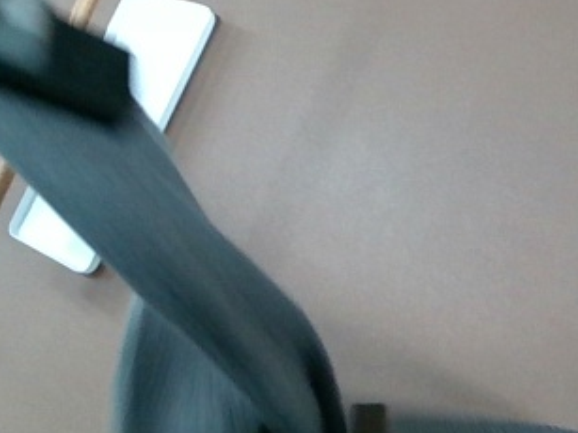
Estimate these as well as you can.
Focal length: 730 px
Input: depth from camera for point (430, 36)
Report lengths in centimetres. Format: JSON
Output: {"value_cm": 50.4}
Input: Which one is closer to the lens, point (428, 292) or the towel @ (187, 273), in this image? Format: JSON
Output: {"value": "towel @ (187, 273)"}
Input: Tell me the distance between the camera and point (413, 273). Report lengths in centimetres. Format: JSON
Output: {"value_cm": 46.7}
